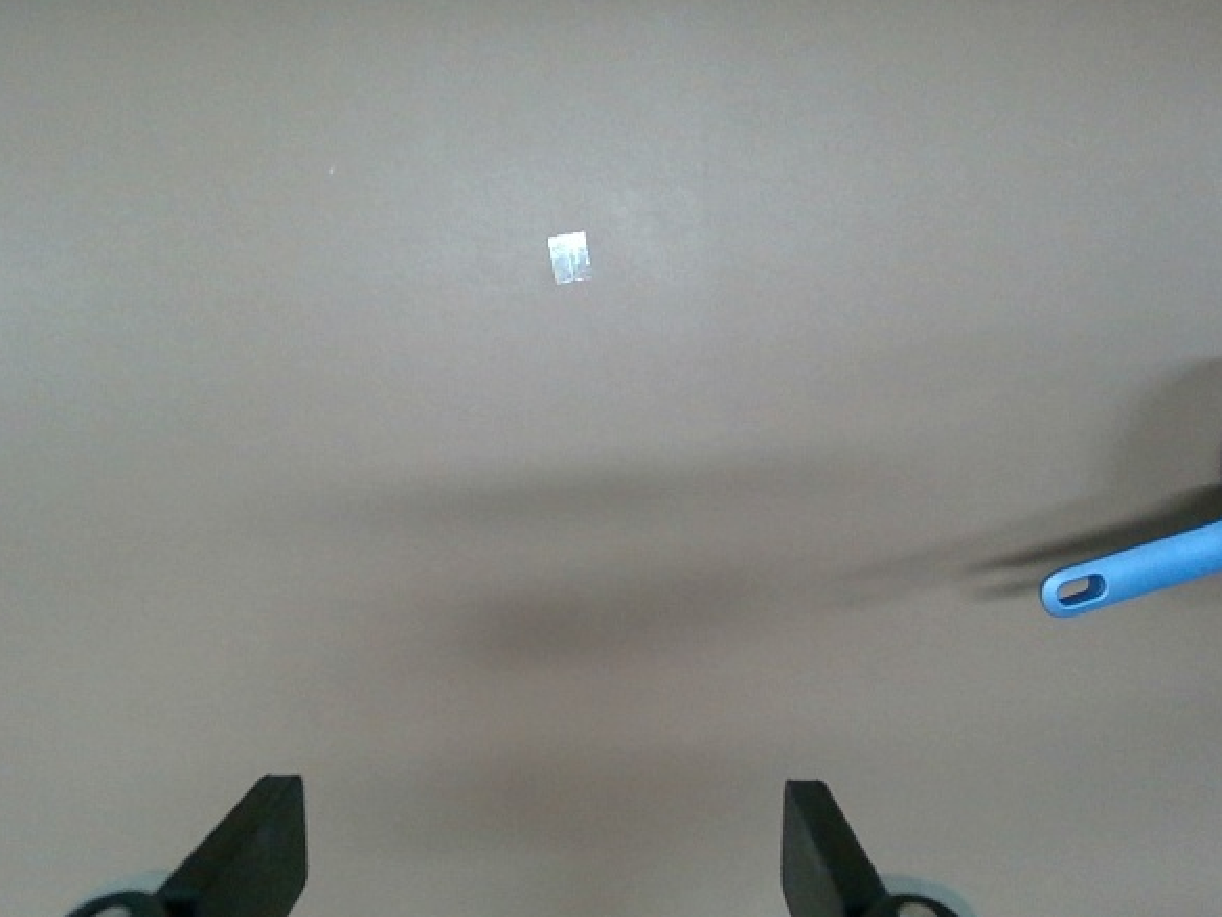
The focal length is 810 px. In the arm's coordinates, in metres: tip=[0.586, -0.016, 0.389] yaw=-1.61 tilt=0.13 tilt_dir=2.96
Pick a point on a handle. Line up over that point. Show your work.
Handle: pixel (1170, 562)
Where the gripper would land: (594, 452)
Error right in the picture ~ 0.328 m
Error up in the picture ~ -0.051 m
Picture right, in the arm's axes = (cos(yaw), sin(yaw)) = (cos(-1.61), sin(-1.61)) = (-0.039, -0.999)
Picture up, in the arm's axes = (-sin(yaw), cos(yaw)) = (0.999, -0.039)
Move = error right * picture right + error up * picture up = 0.328 * (-0.039, -0.999) + (-0.051) * (0.999, -0.039) = (-0.064, -0.326) m
Target = tip + move = (0.586, -0.016) + (-0.064, -0.326) = (0.522, -0.342) m
Length of the move = sqrt((-0.064)**2 + (-0.326)**2) = 0.332 m
Lined up to begin with (within 0.02 m)? 0.332 >= 0.02, so no
